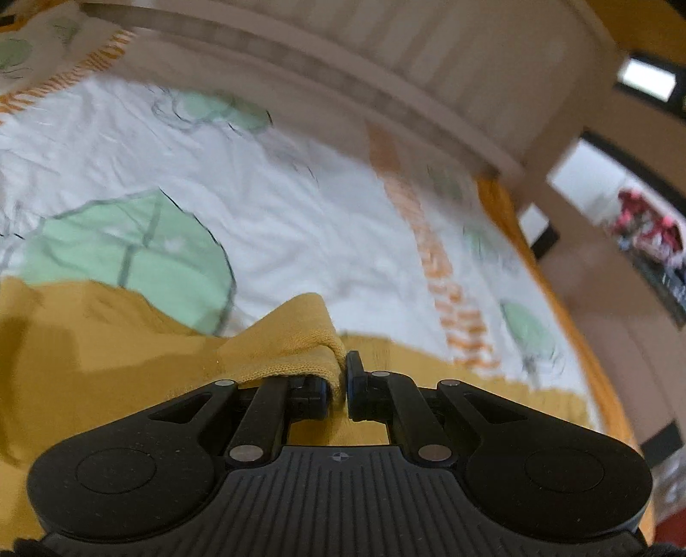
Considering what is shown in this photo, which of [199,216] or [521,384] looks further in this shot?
[521,384]

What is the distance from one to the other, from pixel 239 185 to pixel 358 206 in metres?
0.196

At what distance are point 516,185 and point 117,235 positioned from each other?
4.044 feet

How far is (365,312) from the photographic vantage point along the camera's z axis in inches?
12.89

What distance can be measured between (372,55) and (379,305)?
2.852 ft

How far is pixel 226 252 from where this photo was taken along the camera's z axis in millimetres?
305

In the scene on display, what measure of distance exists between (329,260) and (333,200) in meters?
0.160

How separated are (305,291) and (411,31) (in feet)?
3.098

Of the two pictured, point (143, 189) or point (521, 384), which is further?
point (521, 384)

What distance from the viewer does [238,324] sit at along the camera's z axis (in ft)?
0.807

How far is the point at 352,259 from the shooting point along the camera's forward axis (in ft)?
1.304

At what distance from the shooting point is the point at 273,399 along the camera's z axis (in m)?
0.084

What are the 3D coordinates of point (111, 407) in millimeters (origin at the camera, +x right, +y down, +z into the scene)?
(-143, 75, 151)

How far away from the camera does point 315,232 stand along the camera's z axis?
40.0cm

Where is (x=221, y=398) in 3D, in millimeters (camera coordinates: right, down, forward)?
(-34, 32, 83)

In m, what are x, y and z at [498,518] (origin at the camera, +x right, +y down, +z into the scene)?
(0.027, 0.040, 0.039)

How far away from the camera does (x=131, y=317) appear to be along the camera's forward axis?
20.3 cm

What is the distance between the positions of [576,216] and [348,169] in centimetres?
73.9

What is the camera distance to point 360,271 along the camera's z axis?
1.263ft

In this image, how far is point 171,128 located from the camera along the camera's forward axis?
43.8 cm

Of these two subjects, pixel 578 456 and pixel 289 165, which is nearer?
pixel 578 456

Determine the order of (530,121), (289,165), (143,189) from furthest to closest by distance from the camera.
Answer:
(530,121) > (289,165) > (143,189)

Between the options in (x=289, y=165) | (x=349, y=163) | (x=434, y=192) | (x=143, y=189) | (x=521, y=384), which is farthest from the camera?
(x=434, y=192)
